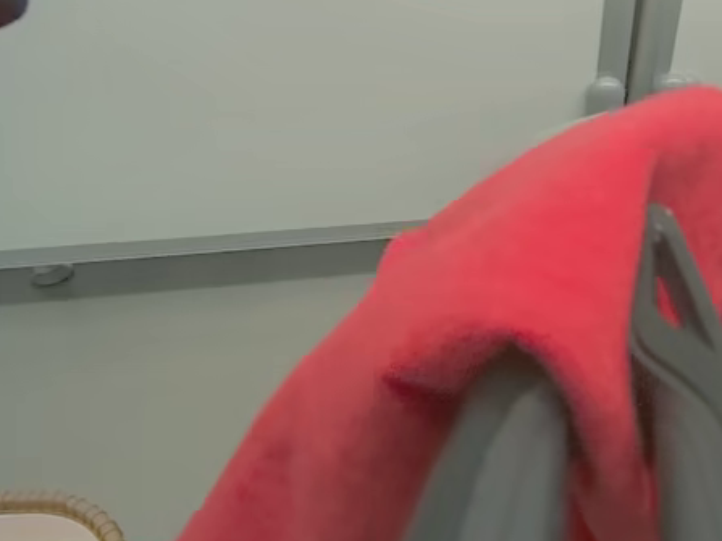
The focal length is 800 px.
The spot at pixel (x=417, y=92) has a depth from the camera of 737 millimeters.
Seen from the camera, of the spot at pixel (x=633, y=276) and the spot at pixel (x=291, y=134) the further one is the spot at pixel (x=291, y=134).
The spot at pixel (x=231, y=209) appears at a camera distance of 813 millimeters.
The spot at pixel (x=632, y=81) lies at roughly 727 millimeters from the camera.
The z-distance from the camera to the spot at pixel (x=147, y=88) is 732 millimeters.
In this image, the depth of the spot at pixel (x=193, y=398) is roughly 778 millimeters.
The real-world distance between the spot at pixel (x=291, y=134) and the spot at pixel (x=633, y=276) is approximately 696 millimeters.
